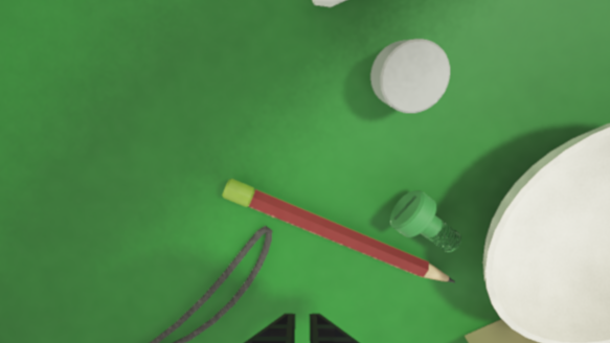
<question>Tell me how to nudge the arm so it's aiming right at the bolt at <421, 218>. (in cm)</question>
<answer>right 5.5 cm, up 3.1 cm</answer>
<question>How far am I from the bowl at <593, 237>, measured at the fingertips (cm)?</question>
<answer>around 16.7 cm</answer>
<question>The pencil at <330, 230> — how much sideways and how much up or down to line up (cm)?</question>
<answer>right 1.4 cm, up 1.8 cm</answer>
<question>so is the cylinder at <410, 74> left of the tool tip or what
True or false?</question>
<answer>false</answer>
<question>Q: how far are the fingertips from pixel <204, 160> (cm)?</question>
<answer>around 9.0 cm</answer>
